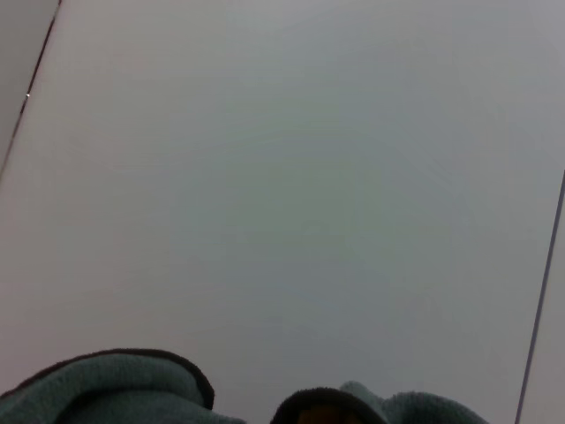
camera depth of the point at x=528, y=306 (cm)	46.1
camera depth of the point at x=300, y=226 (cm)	39.9
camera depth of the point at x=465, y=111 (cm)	43.0
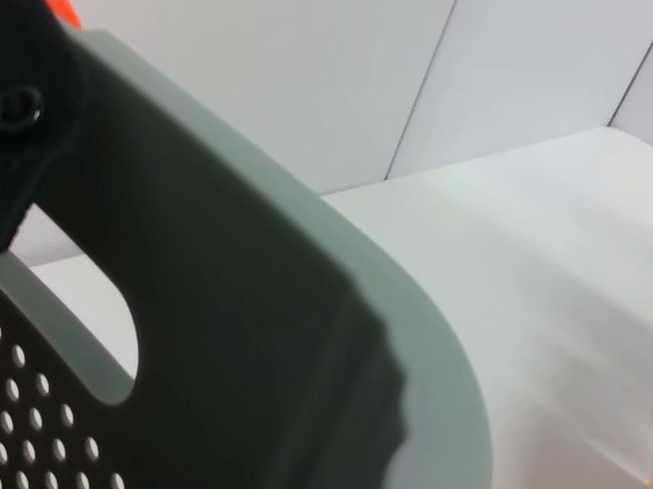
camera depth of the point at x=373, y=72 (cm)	49.4
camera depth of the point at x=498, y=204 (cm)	59.3
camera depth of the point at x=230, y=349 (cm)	12.6
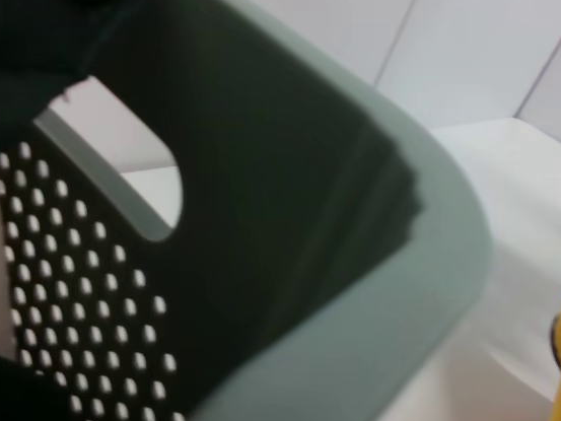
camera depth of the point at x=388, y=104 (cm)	10.4
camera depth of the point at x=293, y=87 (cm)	11.1
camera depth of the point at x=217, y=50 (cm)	12.3
